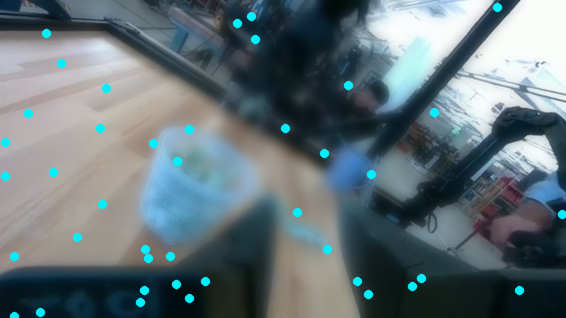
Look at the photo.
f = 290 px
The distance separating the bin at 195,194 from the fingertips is 16.4 cm.
